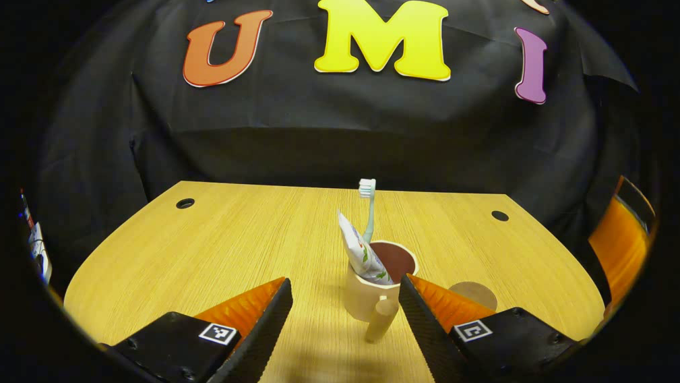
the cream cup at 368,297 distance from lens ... 18 cm.
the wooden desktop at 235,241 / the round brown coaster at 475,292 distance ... 41 cm.
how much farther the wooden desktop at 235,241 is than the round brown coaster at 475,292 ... 10 cm.
